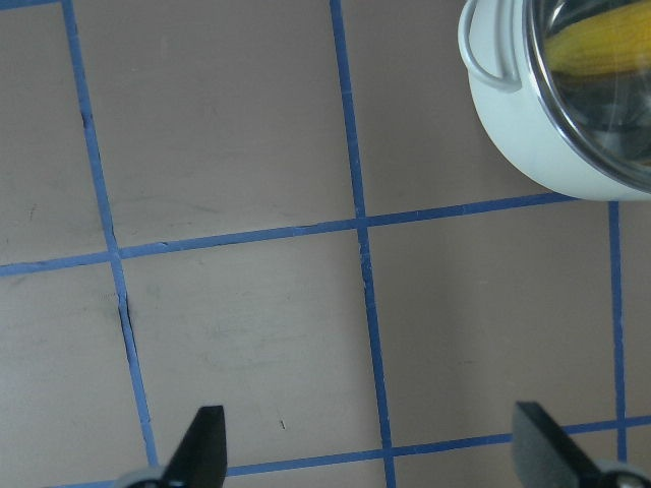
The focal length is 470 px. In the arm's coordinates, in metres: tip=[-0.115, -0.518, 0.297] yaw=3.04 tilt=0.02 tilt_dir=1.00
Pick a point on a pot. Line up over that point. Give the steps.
Pot: pixel (530, 131)
Spot straight below the gripper: (344, 266)
Offset right in the image ~ 0.132 m
Offset up in the image ~ 0.115 m
Image right, in the arm's axes = (cos(yaw), sin(yaw)) = (cos(3.04), sin(3.04)) = (-0.995, 0.101)
Image up, in the arm's axes = (-sin(yaw), cos(yaw)) = (-0.101, -0.995)
Move = offset right * image right + offset up * image up = 0.132 * (-0.995, 0.101) + 0.115 * (-0.101, -0.995) = (-0.143, -0.101) m
Target = tip + move = (-0.115, -0.518) + (-0.143, -0.101) = (-0.258, -0.619) m
Length of the move = sqrt((-0.143)**2 + (-0.101)**2) = 0.175 m
Lined up before the move (within 0.02 m)? 0.175 >= 0.02, so no
